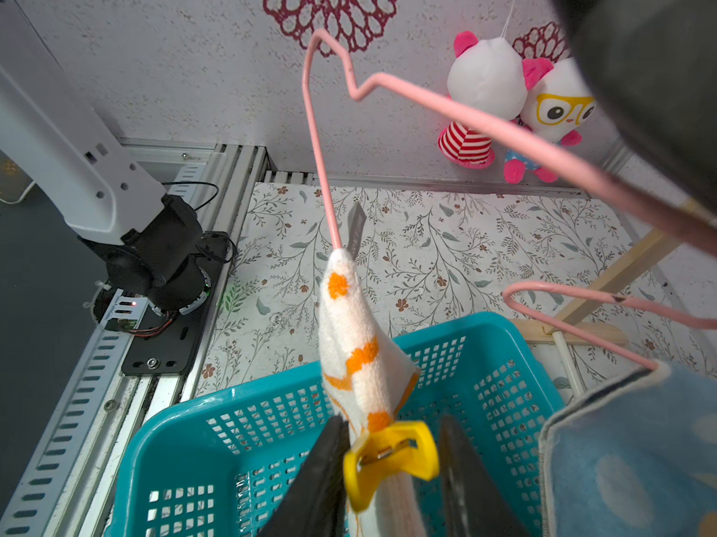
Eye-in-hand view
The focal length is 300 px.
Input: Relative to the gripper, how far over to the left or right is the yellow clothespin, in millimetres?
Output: left: 4
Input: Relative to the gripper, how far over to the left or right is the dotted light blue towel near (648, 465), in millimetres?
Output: right: 210
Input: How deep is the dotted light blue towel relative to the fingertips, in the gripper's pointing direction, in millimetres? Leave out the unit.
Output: 92
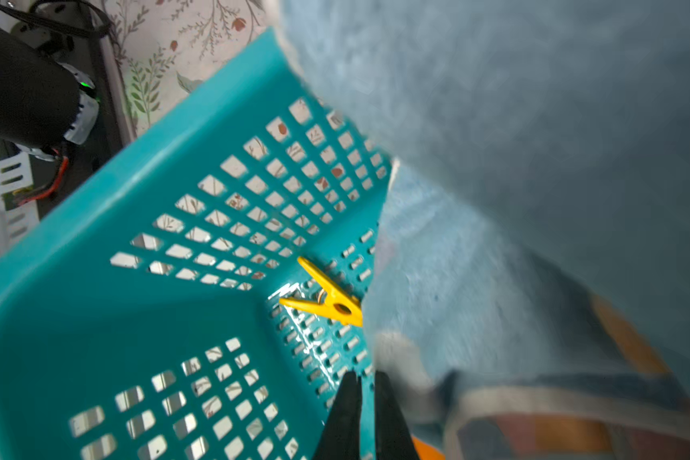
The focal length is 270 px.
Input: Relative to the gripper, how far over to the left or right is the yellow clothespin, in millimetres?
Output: left: 17
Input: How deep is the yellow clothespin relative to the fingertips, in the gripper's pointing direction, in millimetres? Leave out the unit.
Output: 72
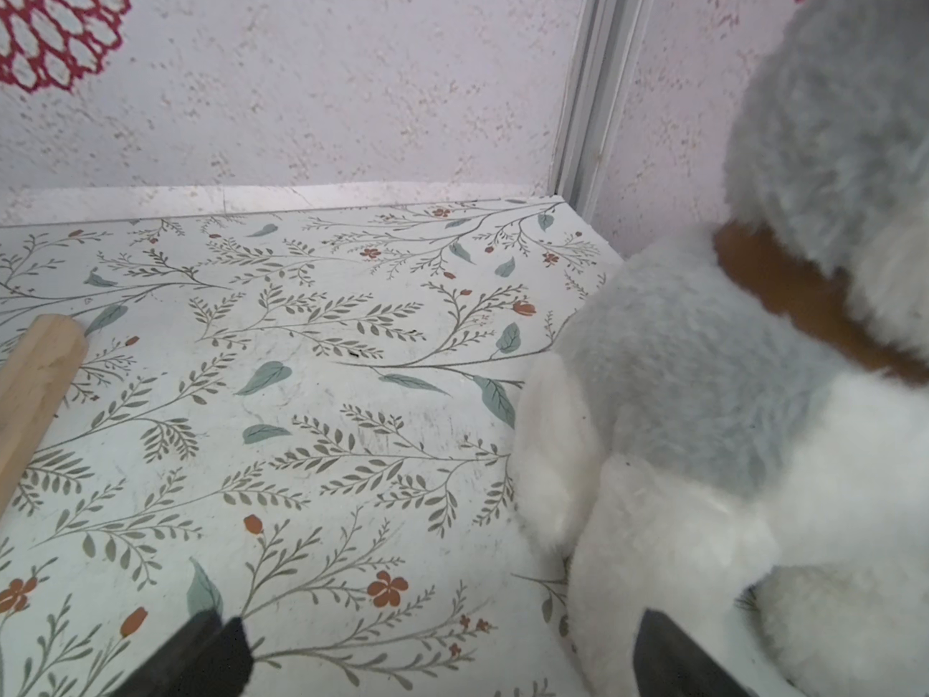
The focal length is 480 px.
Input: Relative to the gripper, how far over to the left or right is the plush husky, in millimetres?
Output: right: 83
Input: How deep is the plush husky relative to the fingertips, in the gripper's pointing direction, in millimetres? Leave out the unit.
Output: 35
